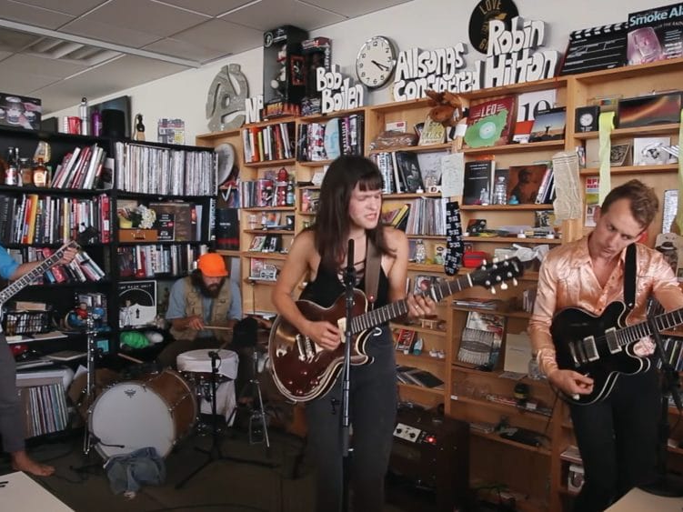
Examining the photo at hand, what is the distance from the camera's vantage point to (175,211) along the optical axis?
190 inches

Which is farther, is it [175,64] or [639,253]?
[175,64]

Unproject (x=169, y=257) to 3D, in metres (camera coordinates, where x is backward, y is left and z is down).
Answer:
(-4.77, 1.43, 0.02)

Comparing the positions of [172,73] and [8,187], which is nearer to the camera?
[8,187]

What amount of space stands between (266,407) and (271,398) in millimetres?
74

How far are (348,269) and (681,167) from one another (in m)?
1.77

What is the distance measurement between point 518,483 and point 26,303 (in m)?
3.35

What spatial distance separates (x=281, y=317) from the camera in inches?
89.8

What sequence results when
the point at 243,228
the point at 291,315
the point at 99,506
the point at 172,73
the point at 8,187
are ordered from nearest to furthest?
the point at 291,315, the point at 99,506, the point at 8,187, the point at 243,228, the point at 172,73

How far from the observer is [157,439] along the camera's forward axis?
3373mm

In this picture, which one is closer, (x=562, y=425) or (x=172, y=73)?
(x=562, y=425)

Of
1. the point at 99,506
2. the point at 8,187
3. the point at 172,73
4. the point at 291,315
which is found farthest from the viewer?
the point at 172,73

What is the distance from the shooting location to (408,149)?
3.64m

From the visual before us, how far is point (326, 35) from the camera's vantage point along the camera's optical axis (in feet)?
14.4

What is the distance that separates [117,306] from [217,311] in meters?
0.78

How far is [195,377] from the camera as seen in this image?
3687mm

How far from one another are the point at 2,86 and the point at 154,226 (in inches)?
129

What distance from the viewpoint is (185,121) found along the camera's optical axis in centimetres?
560

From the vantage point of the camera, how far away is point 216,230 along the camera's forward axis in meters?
5.04

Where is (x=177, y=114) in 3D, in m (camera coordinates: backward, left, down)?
(-5.68, 1.62, -1.40)

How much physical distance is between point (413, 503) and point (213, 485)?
3.68 ft

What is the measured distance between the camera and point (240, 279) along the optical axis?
4.72 metres

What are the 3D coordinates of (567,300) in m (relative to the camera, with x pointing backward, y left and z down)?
(-2.28, -0.85, 0.17)
